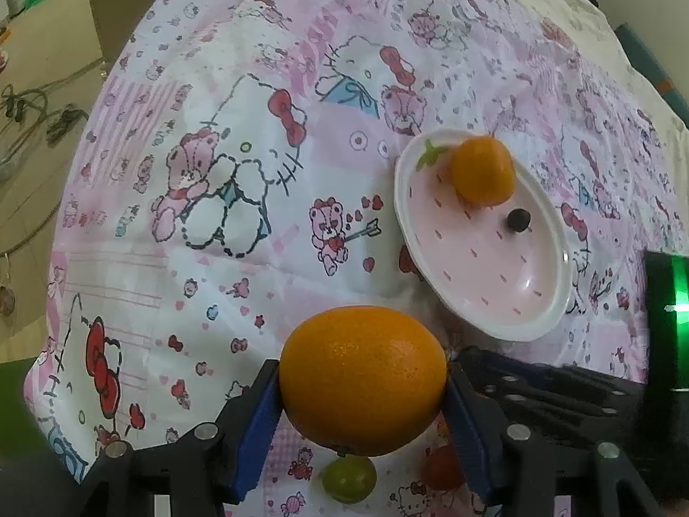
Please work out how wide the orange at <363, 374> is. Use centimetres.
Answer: It measures about 5.6 cm.
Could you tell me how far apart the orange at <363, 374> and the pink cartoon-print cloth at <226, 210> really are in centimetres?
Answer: 13.4 cm
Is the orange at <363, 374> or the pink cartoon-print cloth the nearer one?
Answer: The orange is in front.
